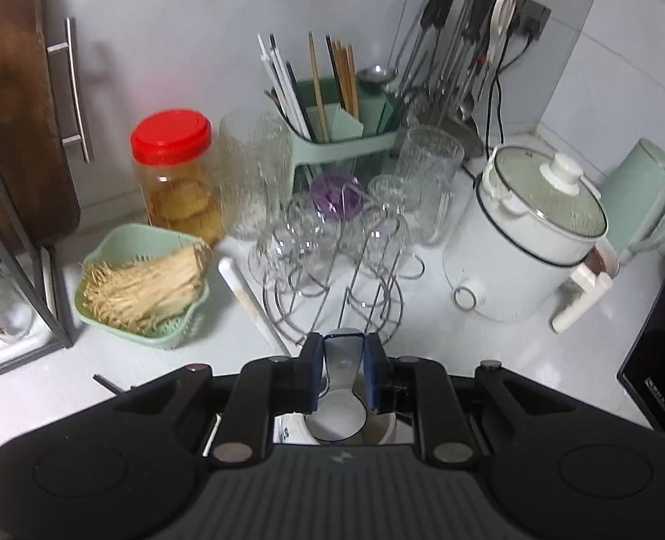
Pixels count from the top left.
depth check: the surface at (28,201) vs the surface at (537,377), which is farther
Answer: The surface at (537,377) is more distant.
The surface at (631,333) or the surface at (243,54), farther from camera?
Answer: The more distant is the surface at (631,333).
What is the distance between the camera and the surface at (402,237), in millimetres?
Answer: 429 mm from the camera.
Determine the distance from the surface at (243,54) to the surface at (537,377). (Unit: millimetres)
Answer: It comes to 556 mm.
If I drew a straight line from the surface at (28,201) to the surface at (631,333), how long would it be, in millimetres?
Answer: Looks like 901 mm.
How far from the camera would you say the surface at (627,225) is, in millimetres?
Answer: Somewhere near 551 mm.
